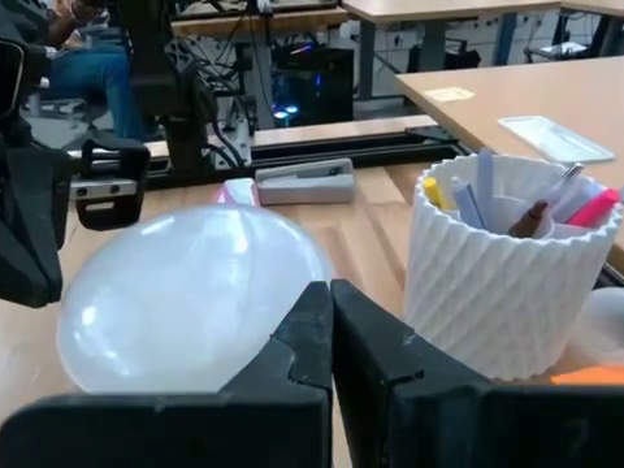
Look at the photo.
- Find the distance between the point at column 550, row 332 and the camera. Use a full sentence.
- The depth of the point at column 550, row 332 is 268 millimetres.
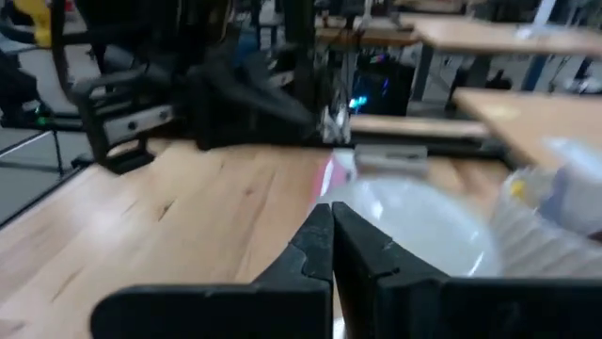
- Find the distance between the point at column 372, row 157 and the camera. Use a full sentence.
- The depth of the point at column 372, row 157 is 511 millimetres.
